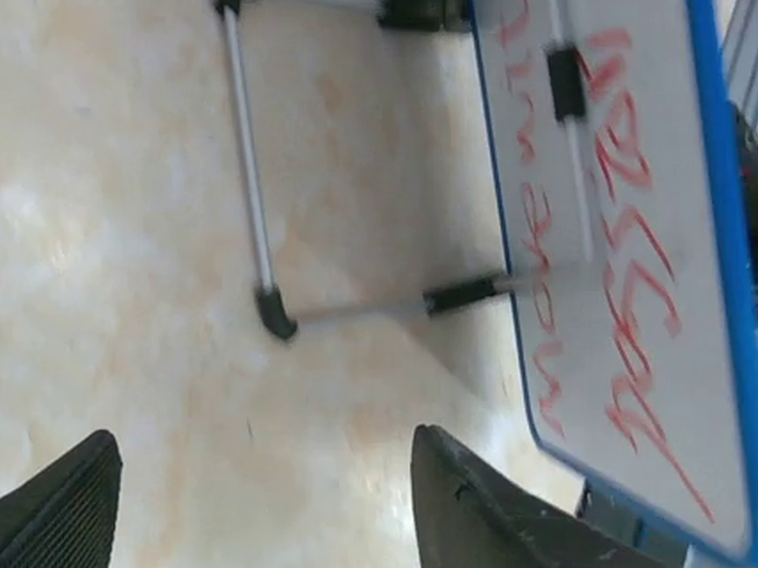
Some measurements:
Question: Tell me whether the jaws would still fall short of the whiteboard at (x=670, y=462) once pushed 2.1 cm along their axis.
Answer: Yes

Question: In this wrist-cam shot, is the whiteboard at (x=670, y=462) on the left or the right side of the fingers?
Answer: Right

